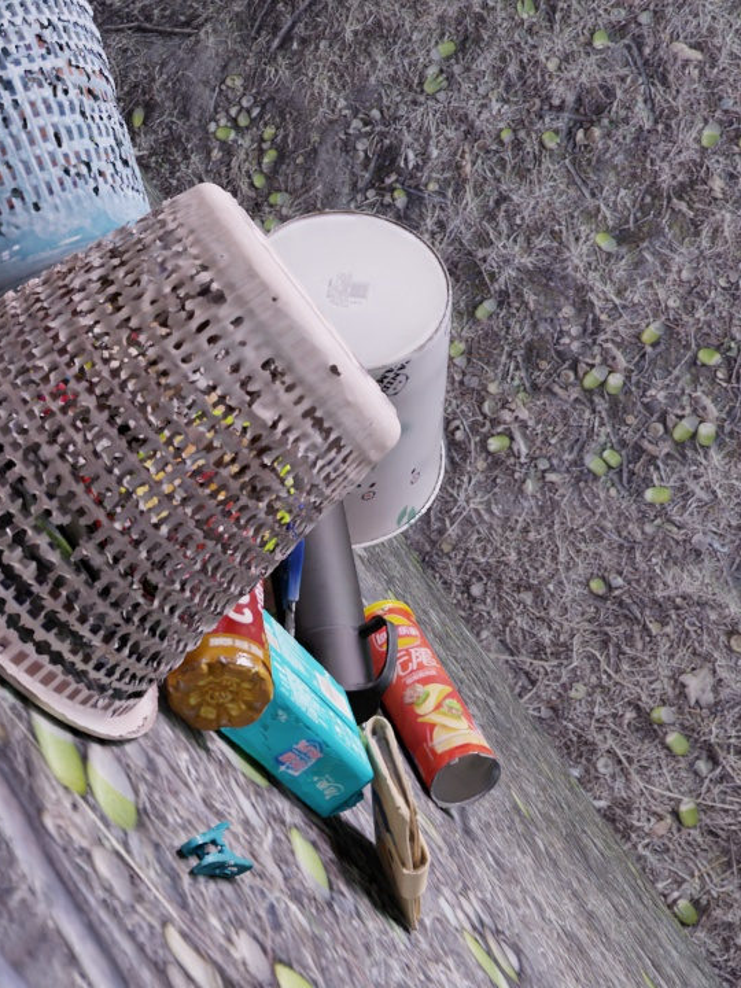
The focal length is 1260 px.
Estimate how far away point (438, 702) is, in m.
1.17
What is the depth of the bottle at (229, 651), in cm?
72.7
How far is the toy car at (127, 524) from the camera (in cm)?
76.6
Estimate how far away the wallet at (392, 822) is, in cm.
78.7
